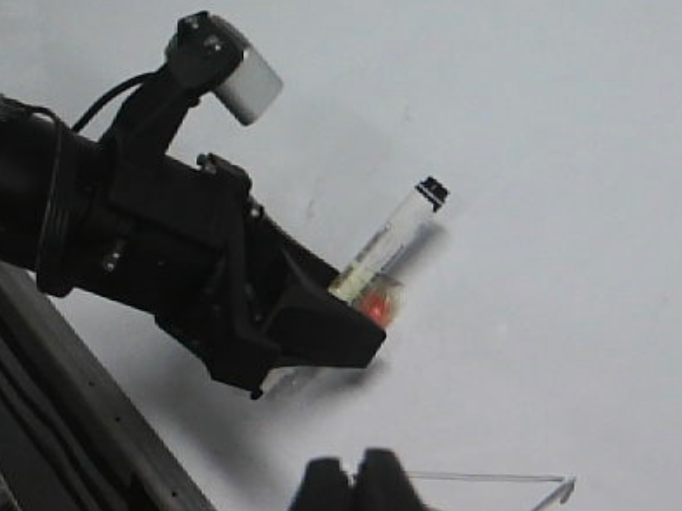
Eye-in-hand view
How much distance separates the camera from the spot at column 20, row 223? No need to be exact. 0.32 m
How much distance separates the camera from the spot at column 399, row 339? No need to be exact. 0.40 m
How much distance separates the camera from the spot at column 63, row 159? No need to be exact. 0.31 m
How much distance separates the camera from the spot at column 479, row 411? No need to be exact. 0.36 m
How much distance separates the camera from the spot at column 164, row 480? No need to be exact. 0.43 m
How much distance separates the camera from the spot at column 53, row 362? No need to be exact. 0.51 m
